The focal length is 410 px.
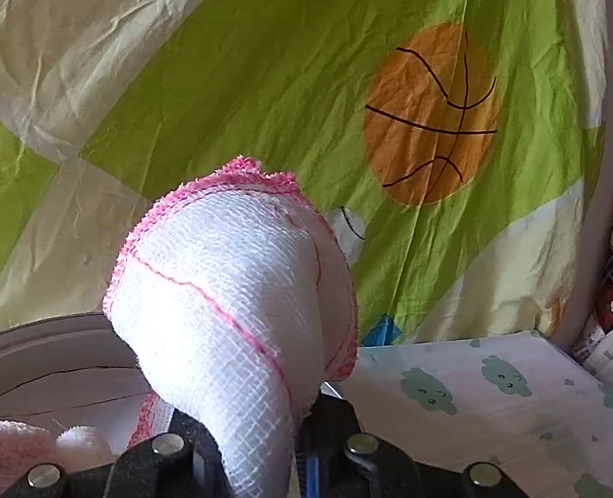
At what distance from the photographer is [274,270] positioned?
0.329ft

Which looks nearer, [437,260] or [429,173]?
[429,173]

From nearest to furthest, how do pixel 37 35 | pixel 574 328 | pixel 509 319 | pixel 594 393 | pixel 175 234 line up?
pixel 175 234 < pixel 37 35 < pixel 594 393 < pixel 509 319 < pixel 574 328

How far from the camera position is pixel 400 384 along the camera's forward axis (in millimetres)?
329

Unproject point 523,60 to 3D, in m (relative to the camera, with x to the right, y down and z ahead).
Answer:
(0.212, -0.178, 0.317)

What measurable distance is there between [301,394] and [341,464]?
18mm

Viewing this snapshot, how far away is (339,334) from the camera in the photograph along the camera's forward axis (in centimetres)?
12.5

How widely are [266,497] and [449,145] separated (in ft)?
1.07

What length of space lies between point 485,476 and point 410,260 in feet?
1.01

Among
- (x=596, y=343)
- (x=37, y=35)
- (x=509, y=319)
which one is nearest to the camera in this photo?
(x=37, y=35)

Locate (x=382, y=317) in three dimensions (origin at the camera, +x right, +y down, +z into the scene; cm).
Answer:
(7.4, 6.6, 38.6)

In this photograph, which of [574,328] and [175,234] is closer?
[175,234]

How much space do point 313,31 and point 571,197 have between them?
11.33 inches

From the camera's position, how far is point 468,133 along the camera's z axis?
1.099 ft

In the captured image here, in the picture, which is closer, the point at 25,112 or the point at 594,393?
the point at 25,112

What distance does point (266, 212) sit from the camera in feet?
0.41

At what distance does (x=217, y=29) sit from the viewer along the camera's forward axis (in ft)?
0.84

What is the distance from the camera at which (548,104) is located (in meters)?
0.32

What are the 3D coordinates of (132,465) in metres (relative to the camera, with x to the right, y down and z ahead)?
(-0.033, 0.043, 0.066)

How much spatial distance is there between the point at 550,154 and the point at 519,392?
0.736ft

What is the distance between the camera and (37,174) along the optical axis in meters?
0.25

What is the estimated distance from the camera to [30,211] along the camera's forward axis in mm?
266

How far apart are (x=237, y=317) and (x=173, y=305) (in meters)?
0.02
